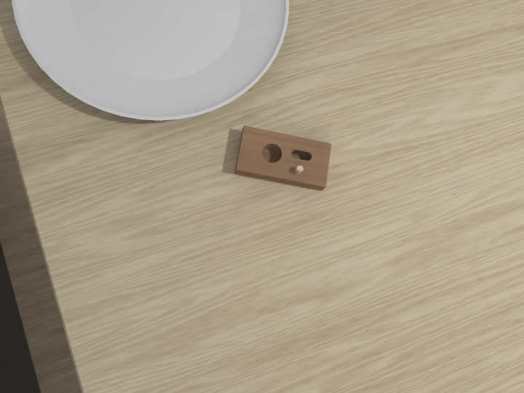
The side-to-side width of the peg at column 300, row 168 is 0.6 cm.
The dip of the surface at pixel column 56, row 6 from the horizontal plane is 14°.
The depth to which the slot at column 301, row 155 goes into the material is 1.2 cm.
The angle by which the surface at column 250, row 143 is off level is 0°.
